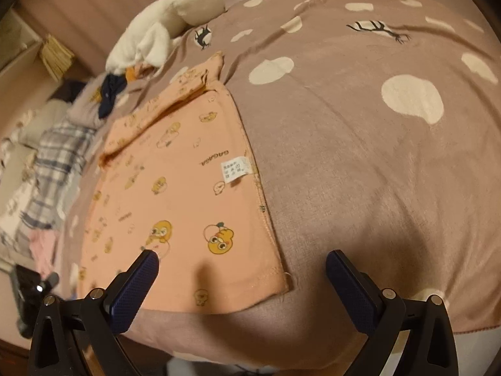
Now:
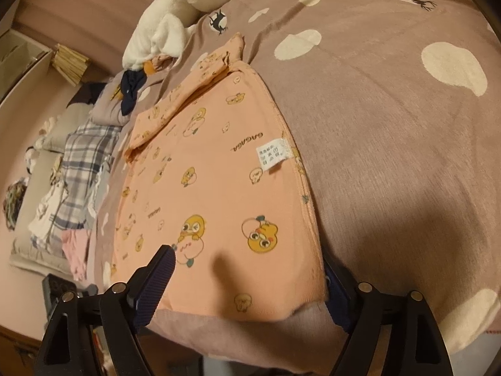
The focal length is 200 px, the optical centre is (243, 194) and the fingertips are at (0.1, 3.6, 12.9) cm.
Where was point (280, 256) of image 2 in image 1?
[235, 257]
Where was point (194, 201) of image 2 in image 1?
[163, 208]
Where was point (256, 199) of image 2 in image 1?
[218, 208]
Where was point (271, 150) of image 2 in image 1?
[234, 166]
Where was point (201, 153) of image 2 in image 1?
[172, 164]
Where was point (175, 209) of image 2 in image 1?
[145, 214]
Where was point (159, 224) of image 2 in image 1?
[129, 228]
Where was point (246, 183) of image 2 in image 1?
[210, 194]
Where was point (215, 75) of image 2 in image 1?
[192, 91]
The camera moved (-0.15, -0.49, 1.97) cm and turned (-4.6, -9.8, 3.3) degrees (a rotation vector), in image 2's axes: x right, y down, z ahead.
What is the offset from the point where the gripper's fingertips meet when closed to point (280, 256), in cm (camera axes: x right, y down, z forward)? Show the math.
Same point in image 1: (235, 257)
Lens distortion: small
Without the rotation = (235, 257) rotated by (4.6, 9.8, -3.3) degrees = (272, 240)
Disparity in y = 240 − 256 = -16 px
Pixels from centre = 240 − 194 = 46 px
Depth = (focal length × move down − pixels from centre × move ahead) / disparity = (200 × (-0.49) − 46 × 1.97) / (-16) = (-98 − 90.62) / (-16) = -188.62 / (-16) = 11.8 cm
Right of the camera ≈ 2.3 cm
Down from the camera ≈ 3.8 cm
From the fingertips = (right, down, depth) − fingertips = (2.3, 3.8, 11.8) − (0.1, 3.6, 12.9) = (2.2, 0.2, -1.1) cm
Between the fingers? maybe
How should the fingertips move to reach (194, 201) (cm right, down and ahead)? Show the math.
Same point in image 1: (163, 208)
Lens distortion: small
Without the rotation = (163, 208) rotated by (4.6, 9.8, -3.3) degrees = (201, 195)
Disparity in x = 201 − 194 = 7 px, too small to triangulate
Depth by eye ≈ 17.8 cm
Right of the camera = (x − centre x) × depth / focal length = (194 − 243) × 17.8 / 200 = -4.4 cm
Down from the camera = (y − centre y) × depth / focal length = (201 − 194) × 17.8 / 200 = 0.6 cm
From the fingertips = (right, down, depth) − fingertips = (-4.4, 0.6, 17.8) − (0.1, 3.6, 12.9) = (-4.5, -3.0, 4.9) cm
Between the fingers? no
